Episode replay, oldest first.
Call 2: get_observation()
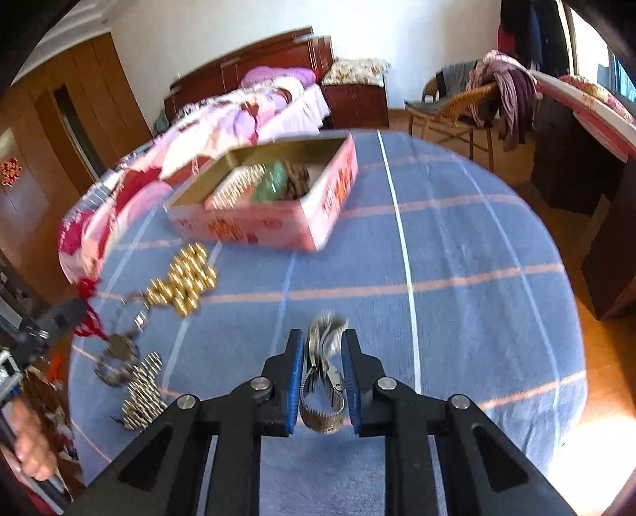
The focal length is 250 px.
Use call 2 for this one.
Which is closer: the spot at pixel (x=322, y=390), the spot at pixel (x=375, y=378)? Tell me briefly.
The spot at pixel (x=375, y=378).
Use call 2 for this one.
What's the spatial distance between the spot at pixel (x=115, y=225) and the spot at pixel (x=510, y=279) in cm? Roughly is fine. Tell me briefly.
They're about 89 centimeters apart.
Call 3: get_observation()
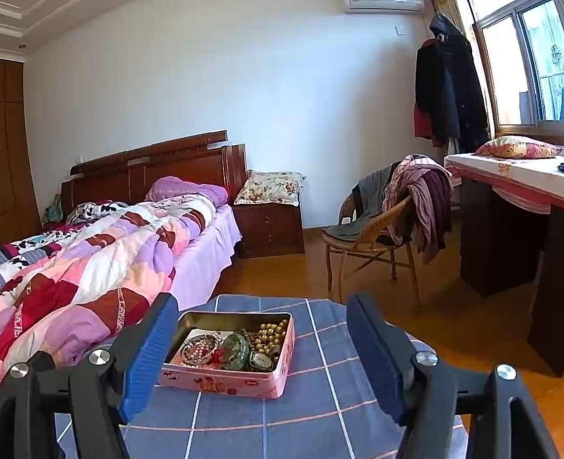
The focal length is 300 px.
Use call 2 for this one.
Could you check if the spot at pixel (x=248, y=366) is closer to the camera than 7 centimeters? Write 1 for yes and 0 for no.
0
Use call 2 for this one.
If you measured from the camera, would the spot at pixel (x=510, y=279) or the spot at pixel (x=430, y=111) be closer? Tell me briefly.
the spot at pixel (x=510, y=279)
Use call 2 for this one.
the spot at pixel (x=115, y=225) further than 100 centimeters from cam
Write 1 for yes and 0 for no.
0
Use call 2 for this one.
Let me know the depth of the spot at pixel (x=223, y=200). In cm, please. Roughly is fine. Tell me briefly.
The spot at pixel (x=223, y=200) sits about 29 centimeters away.
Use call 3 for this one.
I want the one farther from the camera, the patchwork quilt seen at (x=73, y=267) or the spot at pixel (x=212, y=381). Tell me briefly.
The patchwork quilt seen at (x=73, y=267) is further.
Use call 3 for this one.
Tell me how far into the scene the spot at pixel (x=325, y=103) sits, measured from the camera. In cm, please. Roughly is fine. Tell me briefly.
It's 241 centimeters away.
